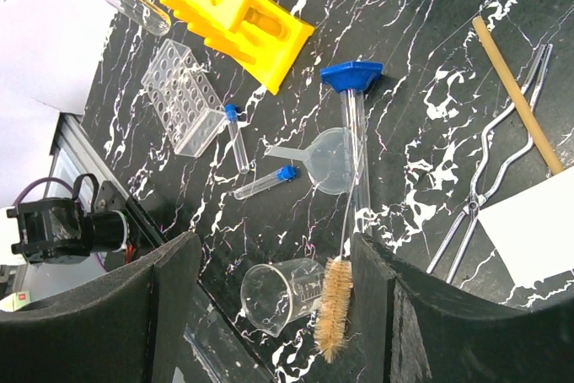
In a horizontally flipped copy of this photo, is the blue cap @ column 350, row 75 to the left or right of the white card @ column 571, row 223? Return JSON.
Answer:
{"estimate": "right"}
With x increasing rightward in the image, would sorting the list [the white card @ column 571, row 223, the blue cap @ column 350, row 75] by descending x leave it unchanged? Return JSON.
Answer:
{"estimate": "yes"}
